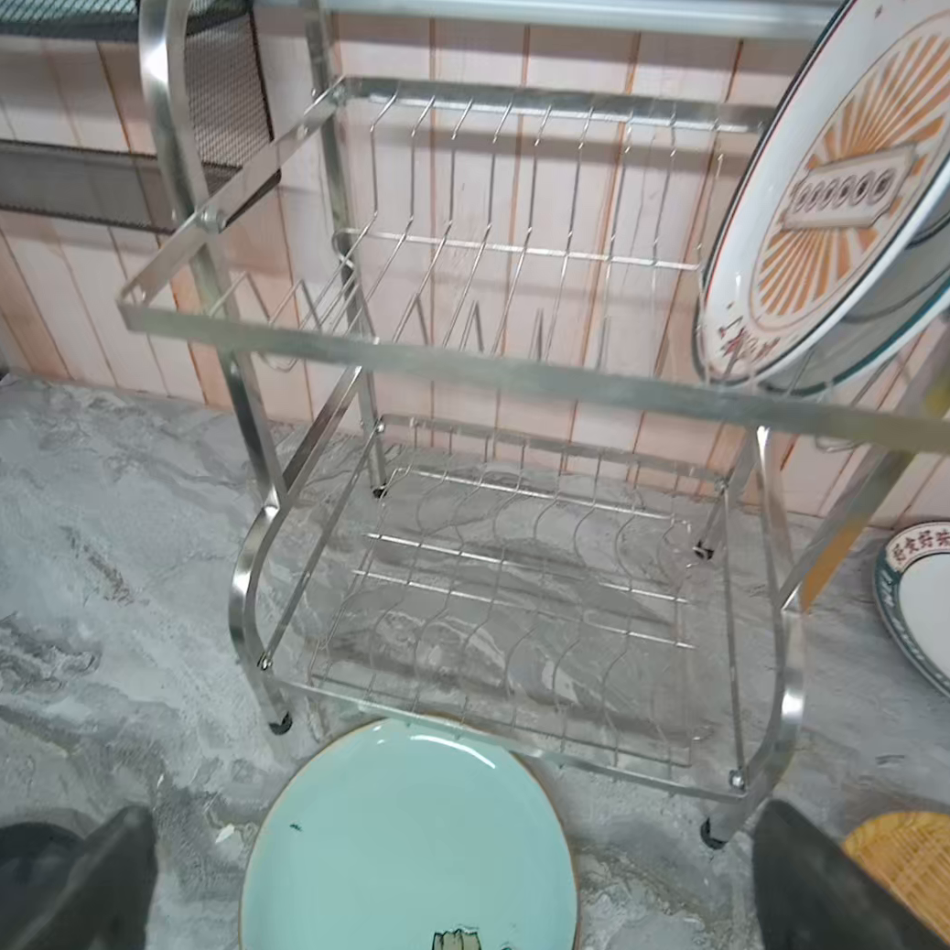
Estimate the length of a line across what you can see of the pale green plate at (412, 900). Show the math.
Actual span ~ 20.4 cm
Edges: (244, 883), (575, 883)
Apparent span = 575 - 244 = 331 px
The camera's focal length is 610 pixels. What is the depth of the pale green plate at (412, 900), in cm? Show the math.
Distance = focal length * actual span / apparent span = 610 * 20.4 / 331 = 37.6 cm
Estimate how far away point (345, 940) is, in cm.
36.8
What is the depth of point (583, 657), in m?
0.498
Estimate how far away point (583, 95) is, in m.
0.400
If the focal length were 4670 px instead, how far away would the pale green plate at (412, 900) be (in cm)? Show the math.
Distance = focal length * actual span / apparent span = 4670 * 20.4 / 331 = 287.8 cm
